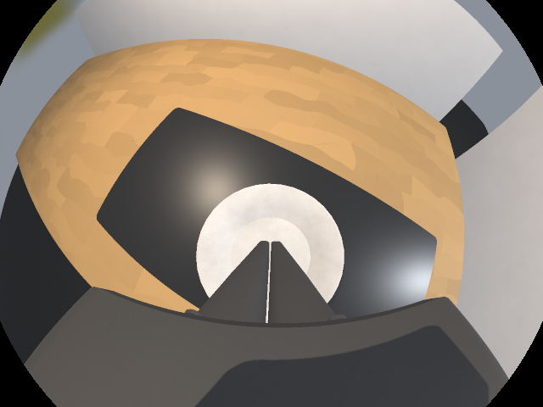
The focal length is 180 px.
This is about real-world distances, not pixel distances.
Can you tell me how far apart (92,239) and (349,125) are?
430 mm

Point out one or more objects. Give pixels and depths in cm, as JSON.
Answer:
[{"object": "plate", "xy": [270, 224], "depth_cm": 19.6}]

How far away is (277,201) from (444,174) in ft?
1.183

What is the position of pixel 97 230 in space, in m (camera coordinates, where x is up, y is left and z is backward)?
(-0.038, 0.247, -0.176)

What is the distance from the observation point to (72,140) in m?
0.219

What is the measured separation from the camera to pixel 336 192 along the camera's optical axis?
0.219m

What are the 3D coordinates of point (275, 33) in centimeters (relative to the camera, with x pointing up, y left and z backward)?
(46.0, -1.0, -34.7)

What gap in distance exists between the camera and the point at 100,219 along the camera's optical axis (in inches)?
7.11

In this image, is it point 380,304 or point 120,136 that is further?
point 120,136

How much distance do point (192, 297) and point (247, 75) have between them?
36.1 centimetres

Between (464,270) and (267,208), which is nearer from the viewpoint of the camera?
(267,208)

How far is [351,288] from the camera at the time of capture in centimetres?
18.3

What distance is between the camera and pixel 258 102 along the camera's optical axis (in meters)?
0.260

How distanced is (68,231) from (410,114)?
715mm

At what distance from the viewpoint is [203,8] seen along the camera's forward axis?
0.933 feet

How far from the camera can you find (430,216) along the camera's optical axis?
223 millimetres

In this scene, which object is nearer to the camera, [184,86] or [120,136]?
[120,136]

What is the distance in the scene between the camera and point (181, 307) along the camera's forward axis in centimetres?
16.2
